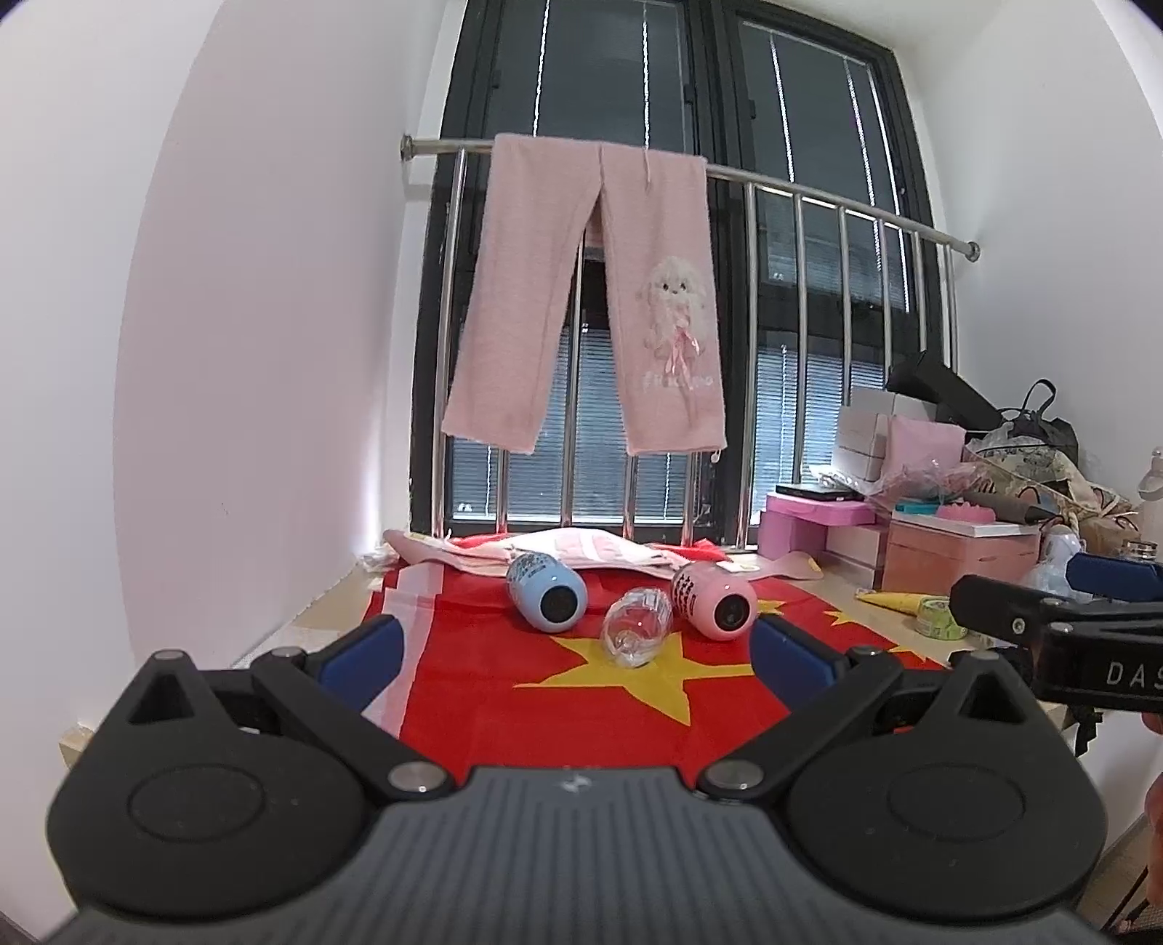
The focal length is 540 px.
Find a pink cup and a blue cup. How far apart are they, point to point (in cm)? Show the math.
Pink cup: at (717, 602), depth ≈ 58.7 cm
Blue cup: at (546, 592), depth ≈ 60.8 cm
Offset across the image ≈ 19.1 cm
Depth offset = 60.8 - 58.7 = 2.1 cm
Total distance = √(offset across the image² + depth offset²) = √(19.1² + 2.1²) = 19.2 cm
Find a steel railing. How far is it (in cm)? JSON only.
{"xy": [753, 182], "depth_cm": 107.5}
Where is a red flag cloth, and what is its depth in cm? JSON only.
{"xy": [482, 690], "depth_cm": 45.3}
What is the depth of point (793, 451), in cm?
116.6
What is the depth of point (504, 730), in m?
0.385
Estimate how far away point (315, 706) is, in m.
0.073
